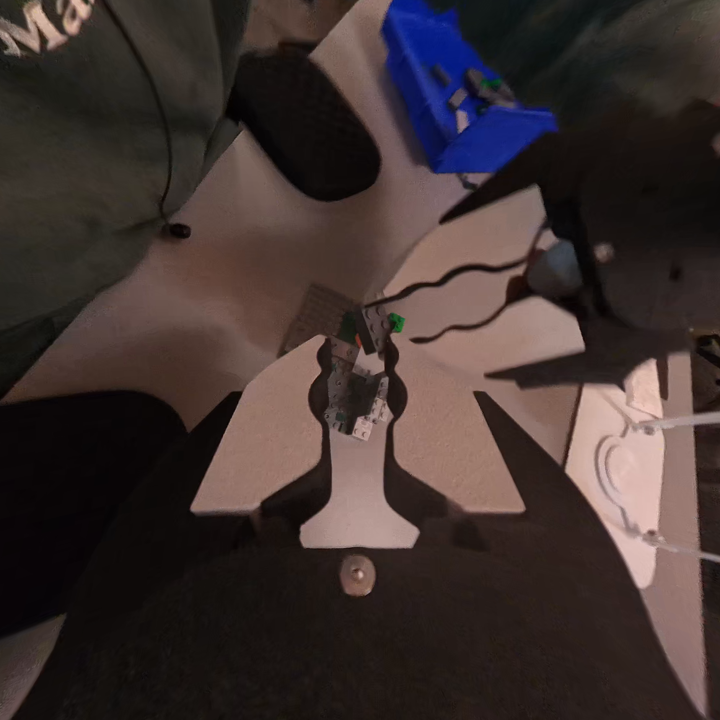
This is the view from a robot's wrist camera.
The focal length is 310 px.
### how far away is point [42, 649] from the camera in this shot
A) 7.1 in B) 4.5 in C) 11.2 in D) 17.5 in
A) 7.1 in

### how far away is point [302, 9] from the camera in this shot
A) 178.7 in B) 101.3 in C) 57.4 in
C) 57.4 in

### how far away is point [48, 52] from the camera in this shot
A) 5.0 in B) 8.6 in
A) 5.0 in

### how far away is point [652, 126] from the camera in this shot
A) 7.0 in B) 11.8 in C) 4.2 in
C) 4.2 in

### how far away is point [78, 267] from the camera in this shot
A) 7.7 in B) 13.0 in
A) 7.7 in

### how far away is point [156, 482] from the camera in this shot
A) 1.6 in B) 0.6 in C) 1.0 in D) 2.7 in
D) 2.7 in

